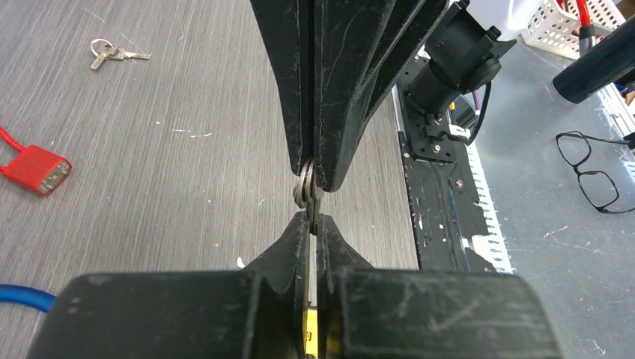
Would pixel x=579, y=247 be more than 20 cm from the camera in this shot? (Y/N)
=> Y.
